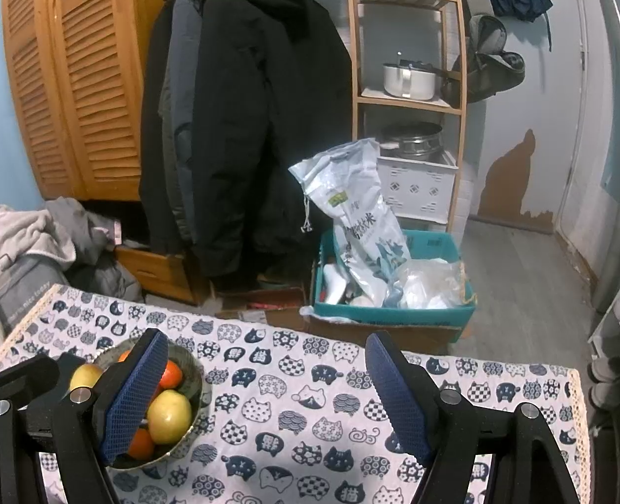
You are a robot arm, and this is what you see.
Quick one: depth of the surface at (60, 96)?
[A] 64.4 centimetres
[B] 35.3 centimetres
A
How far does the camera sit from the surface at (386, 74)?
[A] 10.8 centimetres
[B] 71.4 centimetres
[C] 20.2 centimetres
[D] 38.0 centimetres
B
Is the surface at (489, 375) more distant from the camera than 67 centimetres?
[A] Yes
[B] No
B
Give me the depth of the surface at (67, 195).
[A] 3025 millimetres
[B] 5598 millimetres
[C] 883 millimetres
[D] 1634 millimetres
C
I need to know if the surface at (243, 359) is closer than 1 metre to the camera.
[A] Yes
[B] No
A
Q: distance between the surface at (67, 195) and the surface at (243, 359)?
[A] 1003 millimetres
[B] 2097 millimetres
A
